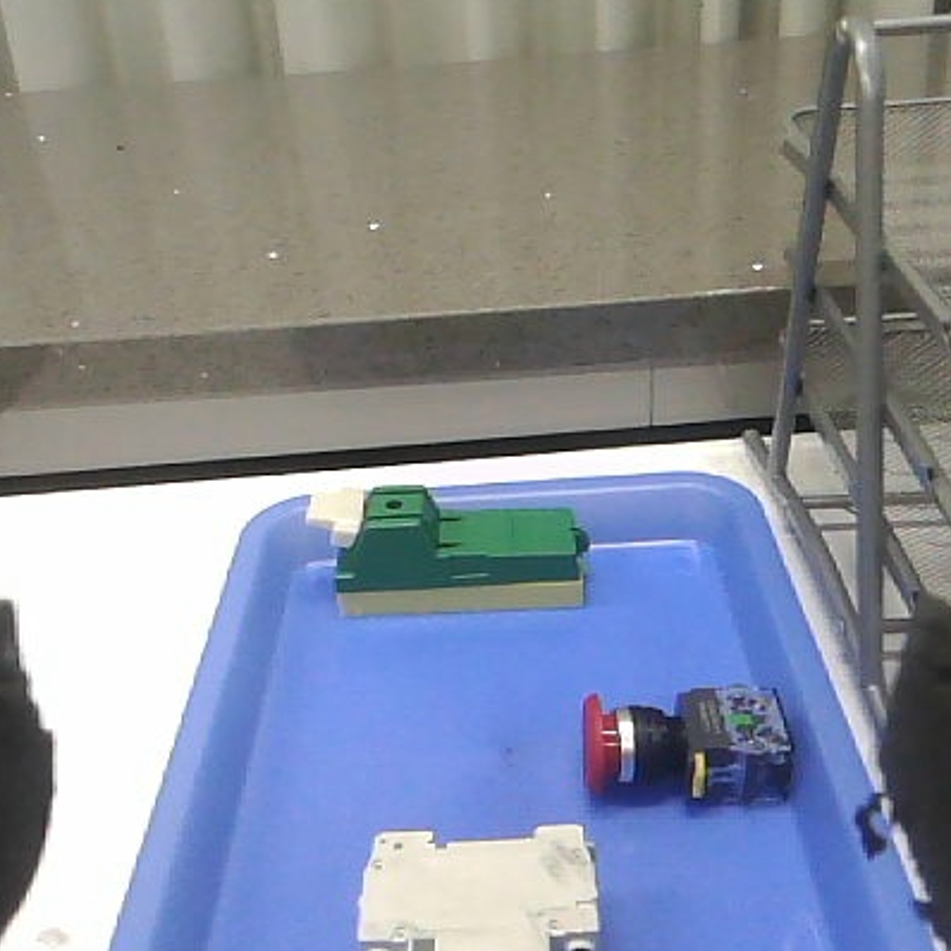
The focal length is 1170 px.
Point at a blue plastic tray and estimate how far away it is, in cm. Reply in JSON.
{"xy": [753, 933], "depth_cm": 39.5}
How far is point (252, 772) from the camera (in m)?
0.474
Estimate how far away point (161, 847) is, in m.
0.411
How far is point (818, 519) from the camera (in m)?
0.591
